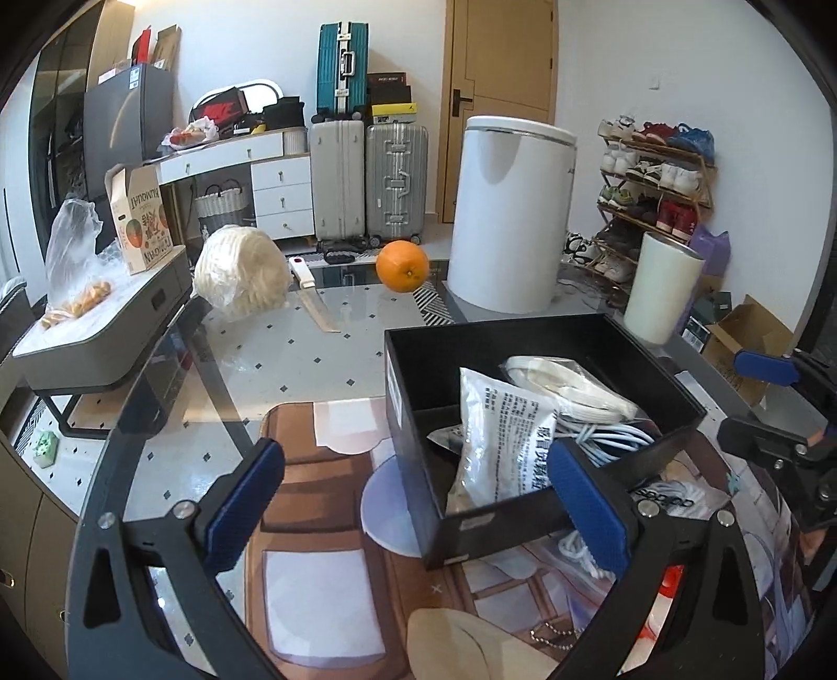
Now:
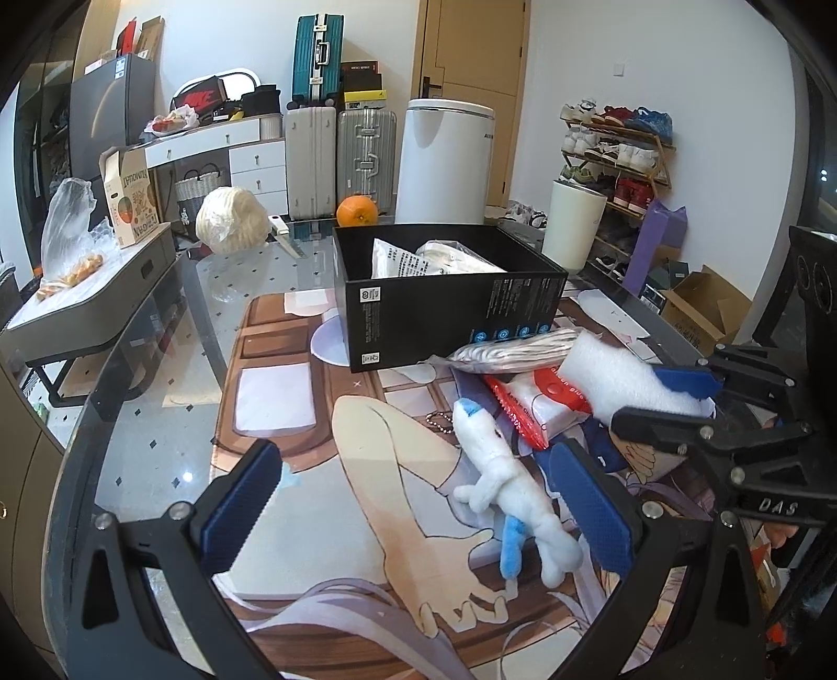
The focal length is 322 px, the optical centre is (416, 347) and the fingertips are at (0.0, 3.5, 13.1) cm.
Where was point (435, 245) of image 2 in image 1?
[539, 362]
